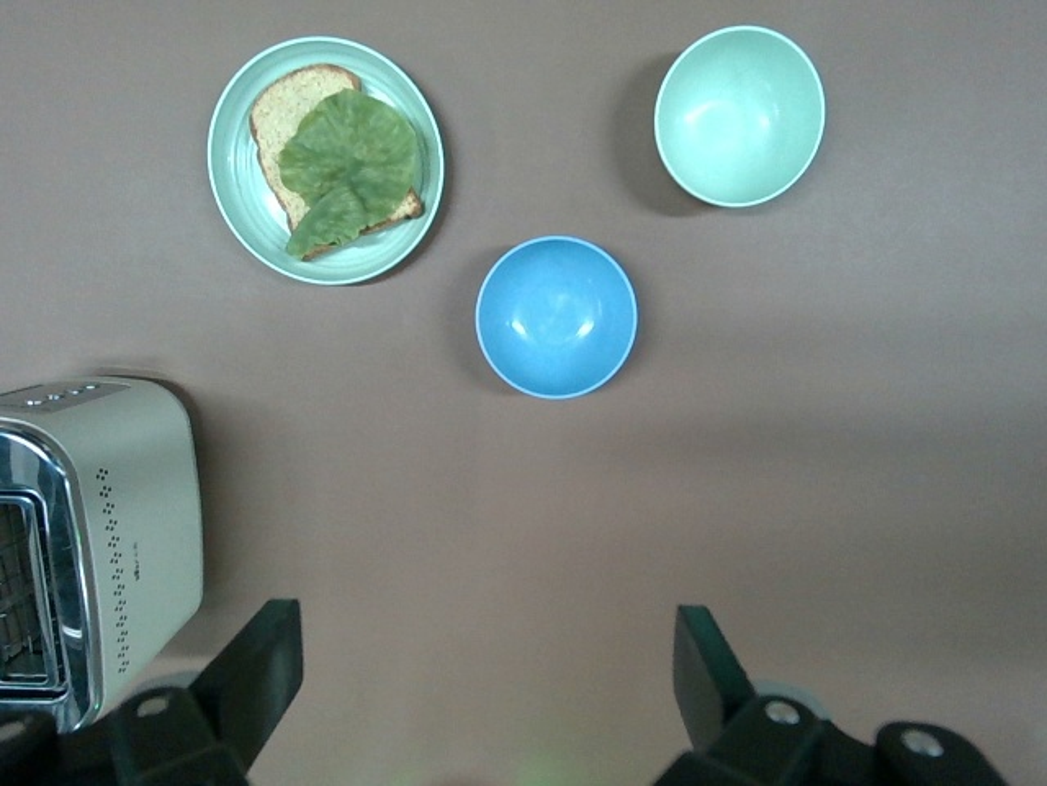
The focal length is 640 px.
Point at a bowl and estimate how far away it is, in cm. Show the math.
Location: (740, 107)
Opposite edges: (655, 117), (823, 117)
Span in pixels = 823 - 655 = 168 px
Actual span ~ 13.4 cm
Depth = focal length * actual span / span in pixels = 640 * 13.4 / 168 = 51.0 cm
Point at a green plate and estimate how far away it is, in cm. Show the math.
Location: (249, 205)
Opposite edges: (326, 38), (326, 284)
Span in pixels = 284 - 38 = 246 px
Actual span ~ 19.9 cm
Depth = focal length * actual span / span in pixels = 640 * 19.9 / 246 = 51.8 cm
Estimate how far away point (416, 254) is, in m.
0.572
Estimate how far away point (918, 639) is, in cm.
64.9
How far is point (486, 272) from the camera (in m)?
0.578
